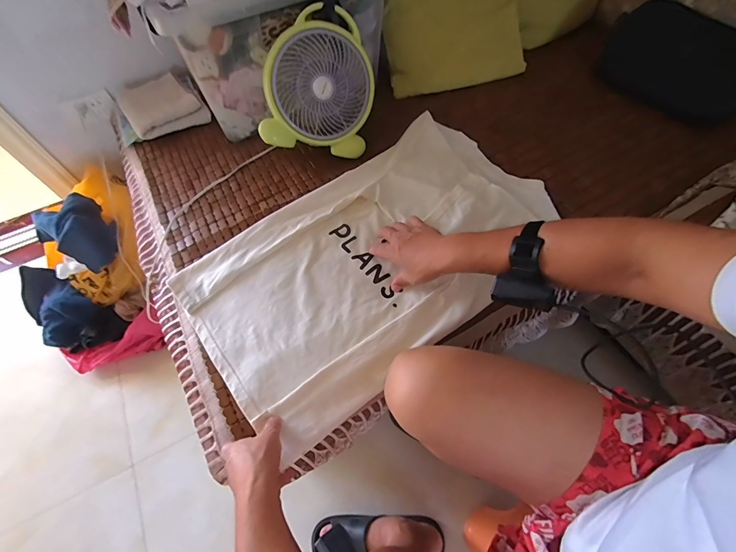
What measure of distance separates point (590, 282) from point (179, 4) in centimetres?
77.9

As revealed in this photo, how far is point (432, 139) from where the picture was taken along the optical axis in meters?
0.766

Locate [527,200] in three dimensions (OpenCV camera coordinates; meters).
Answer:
(0.322, -0.152, 0.706)

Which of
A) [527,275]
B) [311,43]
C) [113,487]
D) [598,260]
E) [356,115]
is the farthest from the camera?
[113,487]

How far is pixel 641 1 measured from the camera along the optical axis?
1085 mm

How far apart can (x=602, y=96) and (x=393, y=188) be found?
2.104 feet

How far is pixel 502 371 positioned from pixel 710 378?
22.53 inches

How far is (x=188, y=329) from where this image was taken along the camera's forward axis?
61.5 centimetres

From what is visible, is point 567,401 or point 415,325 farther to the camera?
point 415,325

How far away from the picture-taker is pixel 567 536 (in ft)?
1.261

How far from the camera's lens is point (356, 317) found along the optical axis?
593 millimetres

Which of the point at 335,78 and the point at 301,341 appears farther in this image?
the point at 335,78

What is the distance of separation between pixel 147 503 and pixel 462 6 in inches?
57.79

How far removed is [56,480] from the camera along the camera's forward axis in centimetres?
83.2

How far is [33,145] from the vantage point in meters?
0.936

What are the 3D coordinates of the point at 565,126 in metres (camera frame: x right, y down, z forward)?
(0.510, -0.385, 0.903)

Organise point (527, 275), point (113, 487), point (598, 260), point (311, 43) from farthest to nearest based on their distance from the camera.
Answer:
point (113, 487), point (311, 43), point (527, 275), point (598, 260)

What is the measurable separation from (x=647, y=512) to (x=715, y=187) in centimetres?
80.0

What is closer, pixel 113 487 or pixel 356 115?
pixel 356 115

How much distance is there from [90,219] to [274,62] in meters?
0.633

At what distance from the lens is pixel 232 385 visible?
21.47 inches

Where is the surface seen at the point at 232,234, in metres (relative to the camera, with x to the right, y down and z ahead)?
(-0.264, -0.082, 0.683)

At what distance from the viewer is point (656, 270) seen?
359 millimetres
